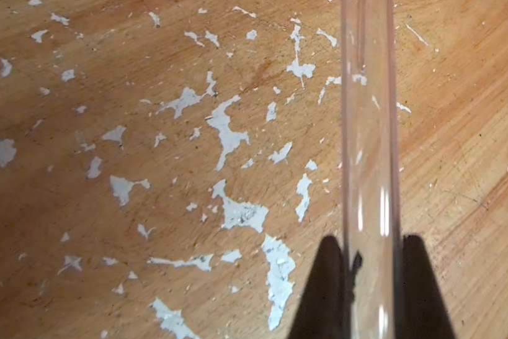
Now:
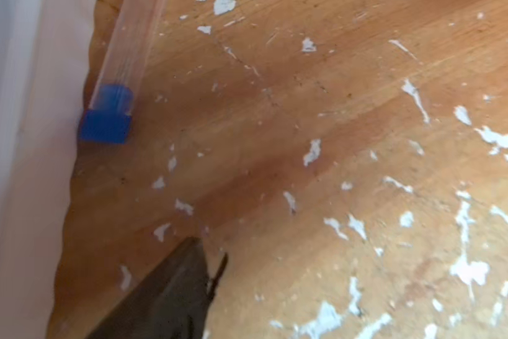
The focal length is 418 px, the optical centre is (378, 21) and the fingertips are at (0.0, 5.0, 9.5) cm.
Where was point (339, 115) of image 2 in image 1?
out of view
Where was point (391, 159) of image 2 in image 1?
out of view
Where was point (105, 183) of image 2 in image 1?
out of view
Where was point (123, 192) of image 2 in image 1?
[1, 5]
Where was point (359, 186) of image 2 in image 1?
[213, 11]
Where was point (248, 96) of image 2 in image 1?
out of view
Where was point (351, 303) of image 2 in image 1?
[208, 88]
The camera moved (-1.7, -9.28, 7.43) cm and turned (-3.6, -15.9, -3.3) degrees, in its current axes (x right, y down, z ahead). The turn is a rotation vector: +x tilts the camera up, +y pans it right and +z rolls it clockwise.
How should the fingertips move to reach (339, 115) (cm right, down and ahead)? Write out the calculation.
In image 1: out of view, so can't triangulate
Depth by eye ≈ 19.0 cm
Right of the camera ≈ -1.8 cm
Down from the camera ≈ 4.0 cm
Offset = (right, down, depth) − fingertips = (-1.8, 4.0, 19.0) − (0.0, 5.0, 9.5) = (-1.8, -1.0, 9.5) cm
Between the fingers? no
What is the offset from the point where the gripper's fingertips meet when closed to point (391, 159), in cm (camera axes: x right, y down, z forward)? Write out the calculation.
In image 1: out of view, so can't triangulate
Depth by eye ≈ 18.9 cm
Right of the camera ≈ 0.5 cm
Down from the camera ≈ 5.8 cm
Offset = (right, down, depth) − fingertips = (0.5, 5.8, 18.9) − (0.0, 5.0, 9.5) = (0.5, 0.8, 9.4) cm
Between the fingers? no
